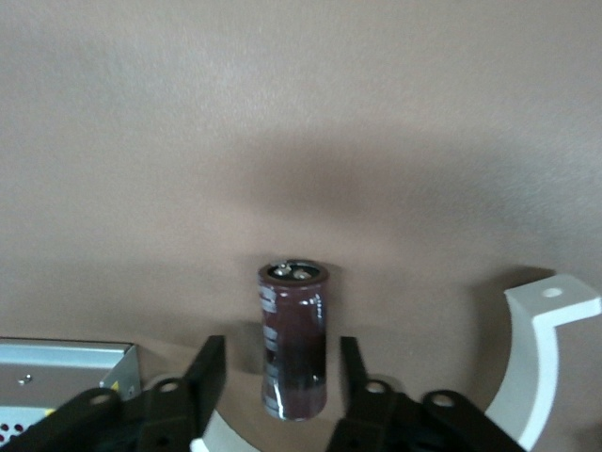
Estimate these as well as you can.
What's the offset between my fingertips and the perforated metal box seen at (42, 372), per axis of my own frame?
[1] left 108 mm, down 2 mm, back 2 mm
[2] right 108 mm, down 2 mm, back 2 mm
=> 1
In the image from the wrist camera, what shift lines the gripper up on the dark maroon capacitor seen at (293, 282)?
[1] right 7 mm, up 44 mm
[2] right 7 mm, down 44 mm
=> 1
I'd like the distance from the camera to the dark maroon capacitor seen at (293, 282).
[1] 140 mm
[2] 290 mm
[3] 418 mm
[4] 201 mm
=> 1
